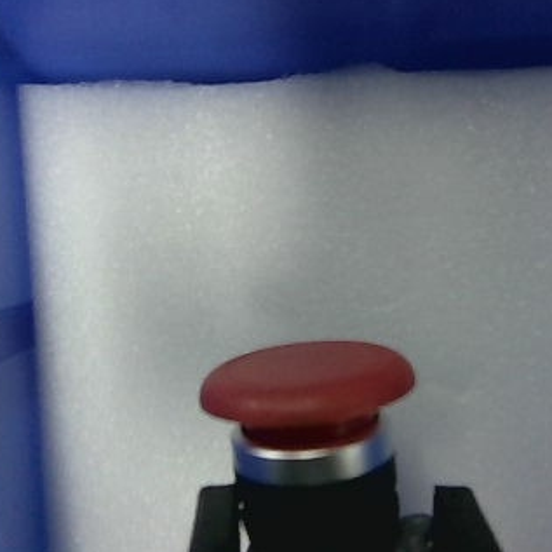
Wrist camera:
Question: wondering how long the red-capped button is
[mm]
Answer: About 39 millimeters

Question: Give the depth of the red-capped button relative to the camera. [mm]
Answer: About 150 millimeters

